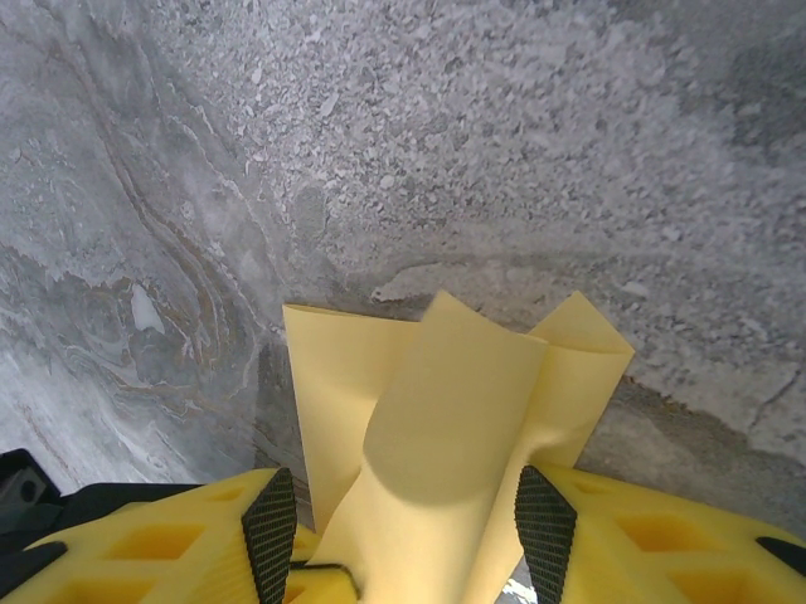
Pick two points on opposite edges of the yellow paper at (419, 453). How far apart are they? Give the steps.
Real size ≈ 2.7 cm
Opposite edges: (366, 432), (498, 486)
Size in the image = √((498 - 366)² + (486 - 432)²) = 143 px
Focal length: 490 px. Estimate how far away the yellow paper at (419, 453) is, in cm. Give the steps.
Depth = focal length · real size / size in the image = 490 · 2.7 / 143 = 9.3 cm
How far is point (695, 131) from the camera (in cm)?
6.3
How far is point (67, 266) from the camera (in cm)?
20.6
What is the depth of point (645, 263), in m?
0.071
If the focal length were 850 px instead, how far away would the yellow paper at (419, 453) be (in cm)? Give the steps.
Depth = focal length · real size / size in the image = 850 · 2.7 / 143 = 16.0 cm
